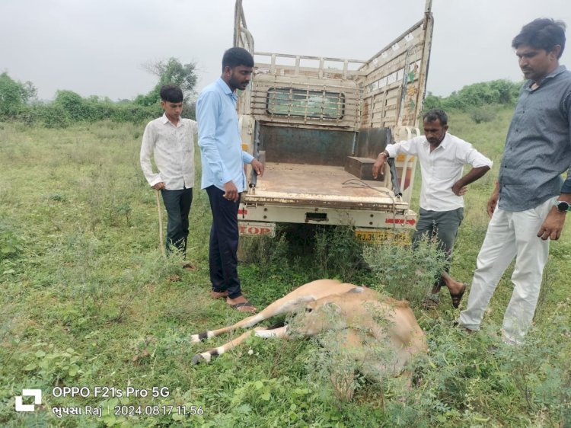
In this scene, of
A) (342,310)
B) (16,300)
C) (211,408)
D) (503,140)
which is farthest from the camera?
(503,140)

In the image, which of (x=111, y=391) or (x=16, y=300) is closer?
(x=111, y=391)

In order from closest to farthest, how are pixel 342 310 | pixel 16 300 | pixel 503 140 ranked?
pixel 342 310, pixel 16 300, pixel 503 140

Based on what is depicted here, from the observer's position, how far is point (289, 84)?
254 inches

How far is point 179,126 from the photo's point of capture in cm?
397

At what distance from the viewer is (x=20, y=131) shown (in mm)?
16062

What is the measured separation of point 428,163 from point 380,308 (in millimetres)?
1690

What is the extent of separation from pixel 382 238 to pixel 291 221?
0.95 m

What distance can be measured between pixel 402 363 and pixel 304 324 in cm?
66

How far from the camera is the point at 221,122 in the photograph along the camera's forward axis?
322cm

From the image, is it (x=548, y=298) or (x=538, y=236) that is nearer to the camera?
(x=538, y=236)

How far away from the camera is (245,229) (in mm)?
3865

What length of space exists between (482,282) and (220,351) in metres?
1.99

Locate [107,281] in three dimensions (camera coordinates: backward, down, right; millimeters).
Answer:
(-3576, 617, -1627)

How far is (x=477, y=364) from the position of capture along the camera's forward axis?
88.2 inches

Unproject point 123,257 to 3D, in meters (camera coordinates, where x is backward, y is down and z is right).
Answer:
(-4.23, 0.47, -1.75)

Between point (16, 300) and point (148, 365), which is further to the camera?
point (16, 300)

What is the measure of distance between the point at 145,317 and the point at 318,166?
4.02 metres

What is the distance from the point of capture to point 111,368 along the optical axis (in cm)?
242

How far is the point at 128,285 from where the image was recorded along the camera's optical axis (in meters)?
3.38

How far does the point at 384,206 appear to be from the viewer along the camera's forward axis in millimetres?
3574

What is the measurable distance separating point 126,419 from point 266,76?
5.59 m

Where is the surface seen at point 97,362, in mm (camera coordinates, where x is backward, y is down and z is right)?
(-2424, 923, -1164)
